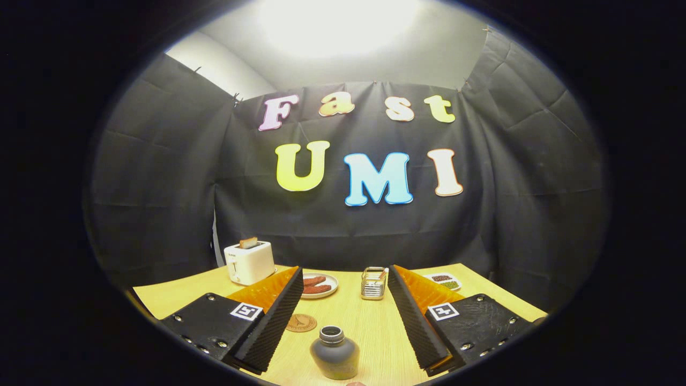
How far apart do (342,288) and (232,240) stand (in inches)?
34.28

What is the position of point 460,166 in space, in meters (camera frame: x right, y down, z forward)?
(0.578, -0.195, 0.747)

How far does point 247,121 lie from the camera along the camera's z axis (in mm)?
1097

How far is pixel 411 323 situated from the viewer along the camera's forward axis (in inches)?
2.77

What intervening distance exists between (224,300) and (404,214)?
2.563 feet

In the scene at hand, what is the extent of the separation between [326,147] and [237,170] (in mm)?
660

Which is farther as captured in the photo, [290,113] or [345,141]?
[290,113]

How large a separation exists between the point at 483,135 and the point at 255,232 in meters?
1.470

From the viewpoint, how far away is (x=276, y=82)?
210.2 centimetres

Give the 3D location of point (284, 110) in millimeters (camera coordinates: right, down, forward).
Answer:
(-438, -719, 1030)

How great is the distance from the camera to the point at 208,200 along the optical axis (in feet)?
3.218

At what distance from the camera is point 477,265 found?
62.3 centimetres

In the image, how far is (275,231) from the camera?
90.0 centimetres

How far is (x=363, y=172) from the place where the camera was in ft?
2.732

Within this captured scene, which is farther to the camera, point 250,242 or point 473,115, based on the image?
point 473,115

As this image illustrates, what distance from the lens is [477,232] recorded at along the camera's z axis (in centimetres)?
67.3

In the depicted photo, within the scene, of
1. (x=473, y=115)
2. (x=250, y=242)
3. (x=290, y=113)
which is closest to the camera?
(x=250, y=242)
